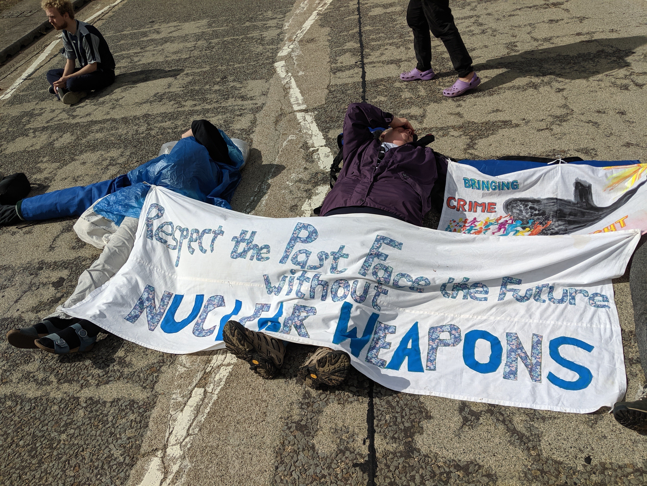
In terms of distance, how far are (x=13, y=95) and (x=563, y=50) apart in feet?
26.6

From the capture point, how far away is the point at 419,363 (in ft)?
7.71

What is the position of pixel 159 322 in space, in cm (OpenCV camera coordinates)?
(-106, 51, 277)

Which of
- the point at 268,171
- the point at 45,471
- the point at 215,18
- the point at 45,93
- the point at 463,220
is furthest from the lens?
the point at 215,18

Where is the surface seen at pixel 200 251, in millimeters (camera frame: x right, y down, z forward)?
(-831, 55, 2898)

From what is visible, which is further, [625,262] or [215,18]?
[215,18]

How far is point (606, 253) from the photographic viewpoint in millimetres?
2469

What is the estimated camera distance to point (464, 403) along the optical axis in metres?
2.21

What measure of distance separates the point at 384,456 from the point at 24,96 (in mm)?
7709

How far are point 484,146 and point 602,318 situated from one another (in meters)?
2.00

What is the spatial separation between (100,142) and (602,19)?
6.43 m

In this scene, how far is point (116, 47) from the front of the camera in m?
7.89

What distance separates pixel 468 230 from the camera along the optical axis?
3076mm

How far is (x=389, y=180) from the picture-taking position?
3029 mm

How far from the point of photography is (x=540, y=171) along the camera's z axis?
304cm

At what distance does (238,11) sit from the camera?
8133mm

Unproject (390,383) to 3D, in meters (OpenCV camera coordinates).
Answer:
(0.36, 0.76, 2.30)

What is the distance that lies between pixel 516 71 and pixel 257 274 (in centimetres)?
399

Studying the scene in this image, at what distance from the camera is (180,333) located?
2.70 m

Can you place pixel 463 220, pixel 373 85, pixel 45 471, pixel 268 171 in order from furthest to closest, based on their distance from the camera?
pixel 373 85 > pixel 268 171 > pixel 463 220 > pixel 45 471

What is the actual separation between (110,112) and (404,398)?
18.1ft

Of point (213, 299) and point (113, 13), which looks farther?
point (113, 13)

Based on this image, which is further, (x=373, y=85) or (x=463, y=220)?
(x=373, y=85)
